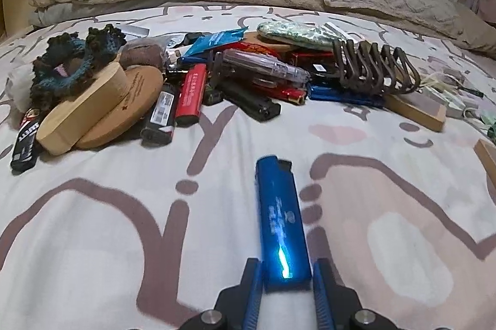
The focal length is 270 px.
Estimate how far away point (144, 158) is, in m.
0.157
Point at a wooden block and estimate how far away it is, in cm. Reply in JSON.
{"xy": [79, 114], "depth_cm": 14.3}
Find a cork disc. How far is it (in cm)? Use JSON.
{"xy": [146, 81], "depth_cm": 17.6}
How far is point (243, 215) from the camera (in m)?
0.137
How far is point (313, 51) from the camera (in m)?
0.277
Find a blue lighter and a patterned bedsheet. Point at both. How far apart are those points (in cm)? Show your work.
Blue lighter: at (284, 250), depth ~ 11.8 cm
Patterned bedsheet: at (98, 244), depth ~ 10.8 cm
Difference across the image ~ 9.4 cm
Depth difference = 11.8 - 10.8 = 1.0 cm
Total distance = sqrt(difference across the image**2 + depth difference**2) = sqrt(9.4**2 + 1.0**2) = 9.5 cm
